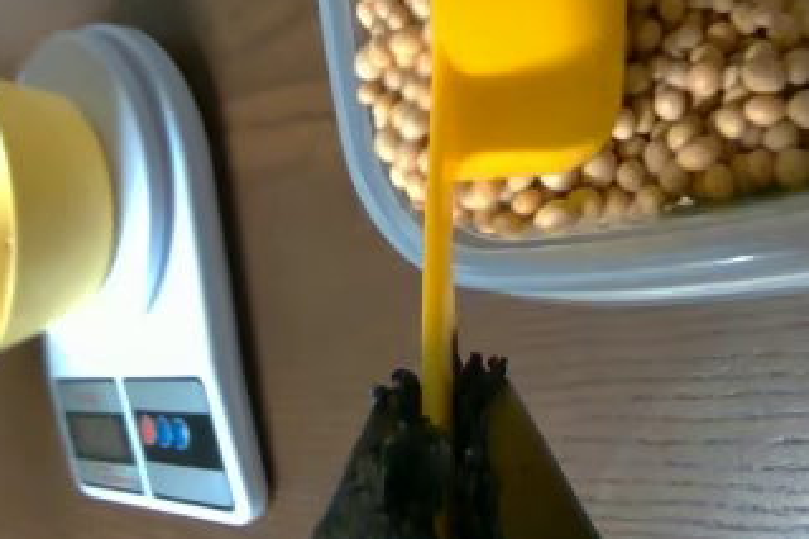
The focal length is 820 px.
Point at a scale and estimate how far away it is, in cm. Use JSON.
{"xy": [145, 373], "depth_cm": 35.4}
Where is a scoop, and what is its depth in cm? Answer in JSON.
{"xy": [499, 112], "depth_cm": 12.5}
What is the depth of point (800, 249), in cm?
12.5
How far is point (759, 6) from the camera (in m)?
0.151
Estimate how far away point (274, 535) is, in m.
0.332
